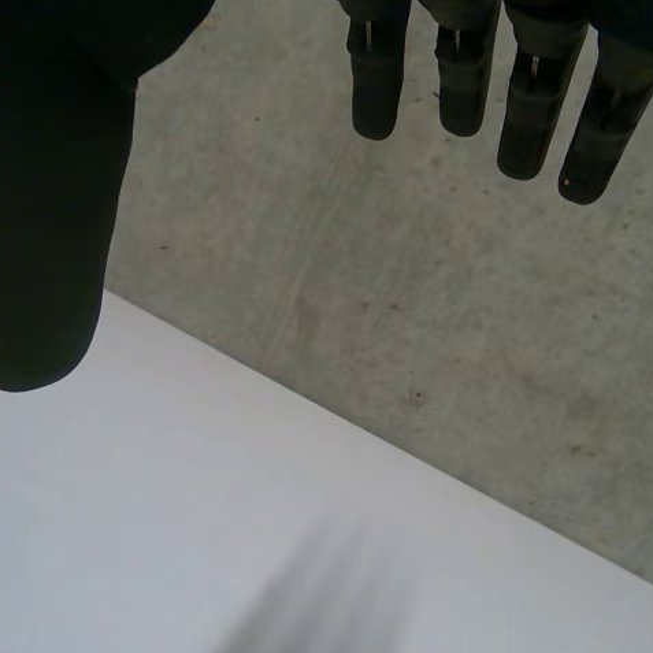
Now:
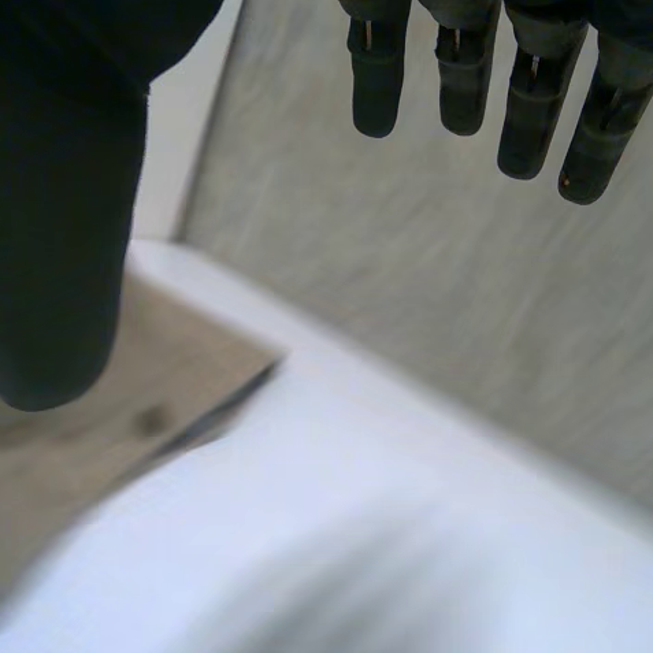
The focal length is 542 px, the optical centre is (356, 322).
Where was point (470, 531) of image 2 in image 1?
[246, 462]
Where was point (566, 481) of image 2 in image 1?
[336, 416]
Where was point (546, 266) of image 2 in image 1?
[315, 244]
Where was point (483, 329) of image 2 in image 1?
[269, 298]
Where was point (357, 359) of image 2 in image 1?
[162, 328]
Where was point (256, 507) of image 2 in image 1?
[59, 463]
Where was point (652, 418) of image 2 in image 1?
[395, 362]
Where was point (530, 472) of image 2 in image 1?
[307, 413]
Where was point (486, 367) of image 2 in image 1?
[273, 330]
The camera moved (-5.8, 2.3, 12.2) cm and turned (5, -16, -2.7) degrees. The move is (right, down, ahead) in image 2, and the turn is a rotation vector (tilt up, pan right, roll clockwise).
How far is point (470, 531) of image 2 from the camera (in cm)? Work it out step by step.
Same point in image 1: (246, 462)
Lens distortion: small
With the camera's turn undone = (246, 462) rotated by (-5, 16, 2.7) degrees = (390, 509)
Disparity in x = 390 - 470 = -80 px
Pixels from centre = 390 - 356 = 34 px
Depth = (focal length · move right - pixels from centre · move ahead) / disparity = (542 · (-5.8) - 34 · 12.2) / (-80) = (-3143.6 - 414.8) / (-80) = -3558.4 / (-80) = 44.5 cm
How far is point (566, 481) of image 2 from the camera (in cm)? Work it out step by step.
Same point in image 1: (336, 416)
Lens distortion: small
With the camera's turn undone = (336, 416) rotated by (-5, 16, 2.7) degrees = (485, 472)
Disparity in x = 485 - 566 = -81 px
Pixels from centre = 485 - 356 = 129 px
Depth = (focal length · move right - pixels from centre · move ahead) / disparity = (542 · (-5.8) - 129 · 12.2) / (-81) = (-3143.6 - 1573.8) / (-81) = -4717.4 / (-81) = 58.2 cm
